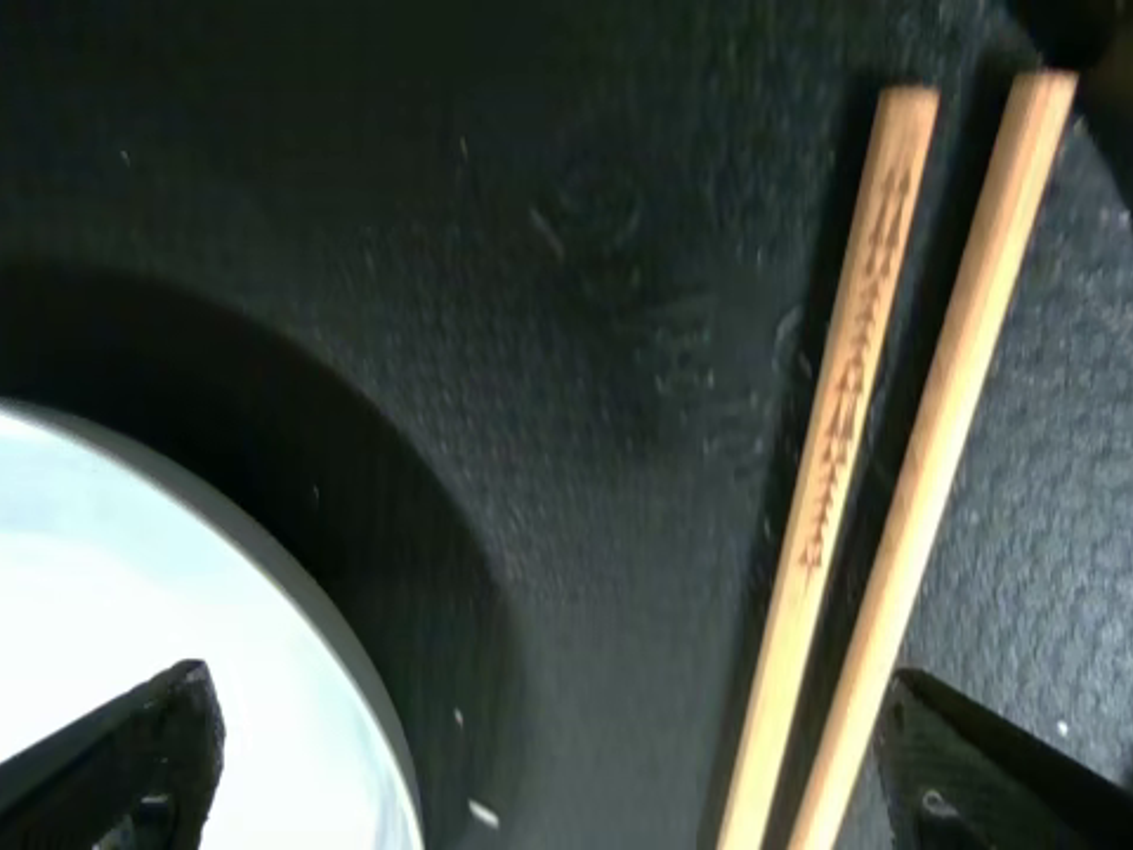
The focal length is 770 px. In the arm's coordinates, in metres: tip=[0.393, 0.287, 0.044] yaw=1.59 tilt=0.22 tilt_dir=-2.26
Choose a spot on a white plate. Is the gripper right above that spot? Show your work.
White plate: at (22, 565)
Going straight down, the gripper lands at: (582, 540)
Gap right in the picture ≈ -0.117 m
Gap up in the picture ≈ -0.015 m
Picture right, in the arm's axes = (cos(yaw), sin(yaw)) = (cos(1.59), sin(1.59)) = (-0.019, 1.000)
Picture up, in the arm's axes = (-sin(yaw), cos(yaw)) = (-1.000, -0.019)
Move = gap right × picture right + gap up × picture up = -0.117 × (-0.019, 1.000) + (-0.015) × (-1.000, -0.019) = (0.017, -0.117) m
Target = tip + move = (0.393, 0.287) + (0.017, -0.117) = (0.410, 0.170) m
Distance to move = √(0.017² + (-0.117)²) = 0.118 m
Lined up (within 0.02 m)? 0.118 ≥ 0.02, so no
